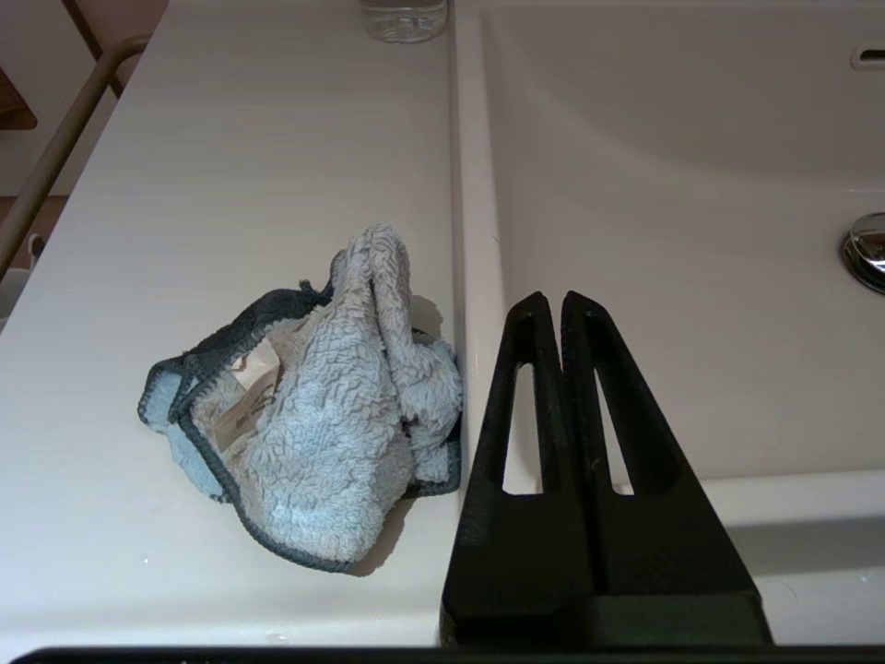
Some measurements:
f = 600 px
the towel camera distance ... 7.8 inches
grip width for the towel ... 4.6 inches
